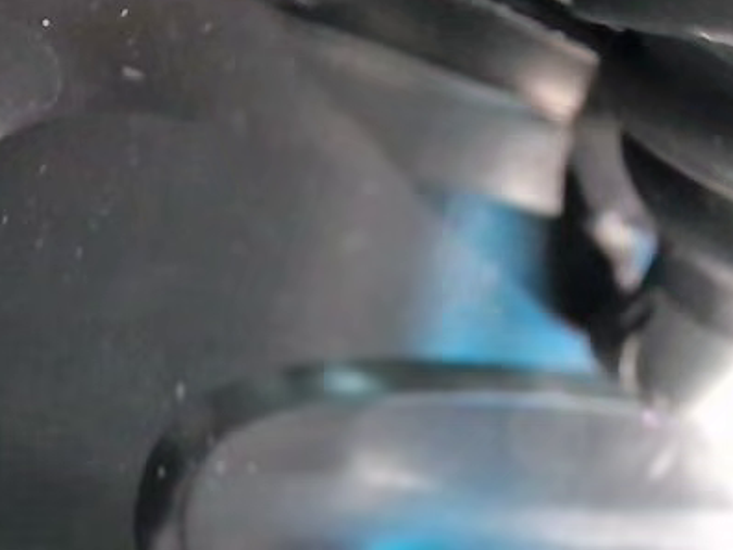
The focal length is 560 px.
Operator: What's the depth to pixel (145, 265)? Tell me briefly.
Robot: By my estimate, pixel (145, 265) is 3.4in from the camera.
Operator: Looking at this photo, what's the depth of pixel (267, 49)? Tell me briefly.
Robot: The camera is separated from pixel (267, 49) by 3.3in.
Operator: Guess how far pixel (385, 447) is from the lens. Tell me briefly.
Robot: Pixel (385, 447) lies at roughly 3.8in from the camera.
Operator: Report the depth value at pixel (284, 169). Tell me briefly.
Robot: Looking through the camera, pixel (284, 169) is about 3.5in away.
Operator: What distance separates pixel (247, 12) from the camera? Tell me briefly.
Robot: Along the camera's viewing axis, pixel (247, 12) is 3.2in out.
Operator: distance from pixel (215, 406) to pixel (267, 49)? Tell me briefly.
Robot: The estimated distance from pixel (267, 49) to pixel (215, 406) is 2.2in.
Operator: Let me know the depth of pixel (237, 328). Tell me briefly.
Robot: The camera is separated from pixel (237, 328) by 3.6in.
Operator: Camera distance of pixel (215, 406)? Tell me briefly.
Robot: The estimated depth of pixel (215, 406) from the camera is 3.7in.
